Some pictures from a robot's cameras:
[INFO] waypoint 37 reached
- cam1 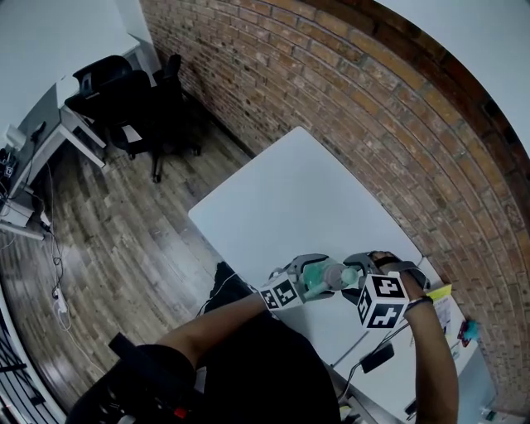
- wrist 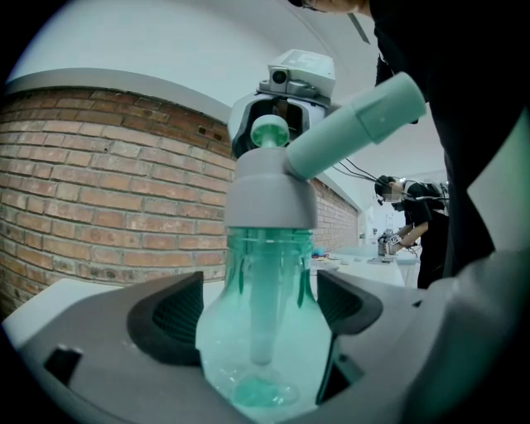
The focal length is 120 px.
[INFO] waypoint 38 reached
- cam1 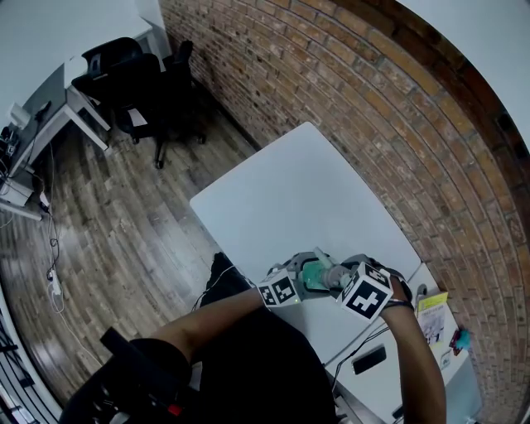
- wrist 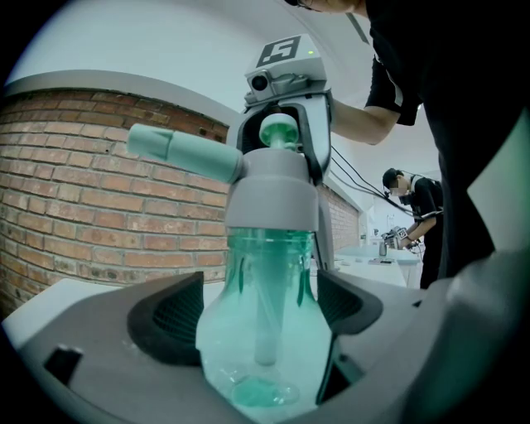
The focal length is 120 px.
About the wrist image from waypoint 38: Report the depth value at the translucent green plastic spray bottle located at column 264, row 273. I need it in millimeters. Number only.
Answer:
62
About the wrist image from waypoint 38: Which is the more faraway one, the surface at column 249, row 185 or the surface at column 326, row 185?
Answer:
surface at column 326, row 185
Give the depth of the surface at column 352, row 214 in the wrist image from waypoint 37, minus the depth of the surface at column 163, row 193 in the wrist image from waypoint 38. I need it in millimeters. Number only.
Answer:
1700
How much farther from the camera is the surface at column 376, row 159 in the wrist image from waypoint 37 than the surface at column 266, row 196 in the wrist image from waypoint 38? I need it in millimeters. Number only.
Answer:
2223
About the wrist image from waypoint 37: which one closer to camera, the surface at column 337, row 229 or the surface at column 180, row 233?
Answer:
surface at column 180, row 233
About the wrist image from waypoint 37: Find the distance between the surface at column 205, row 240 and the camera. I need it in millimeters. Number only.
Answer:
443
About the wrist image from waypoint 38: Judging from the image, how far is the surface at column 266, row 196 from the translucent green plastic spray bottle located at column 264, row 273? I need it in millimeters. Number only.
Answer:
41
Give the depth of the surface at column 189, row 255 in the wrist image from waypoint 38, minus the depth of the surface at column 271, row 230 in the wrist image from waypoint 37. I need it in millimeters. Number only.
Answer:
338
